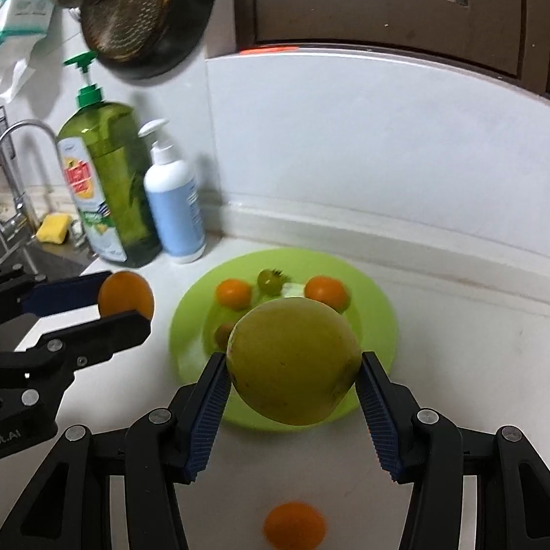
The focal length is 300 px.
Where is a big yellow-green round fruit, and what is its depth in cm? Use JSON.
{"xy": [294, 357], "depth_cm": 9.4}
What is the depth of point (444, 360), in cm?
27.1
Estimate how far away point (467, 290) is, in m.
0.342
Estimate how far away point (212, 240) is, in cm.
42.6
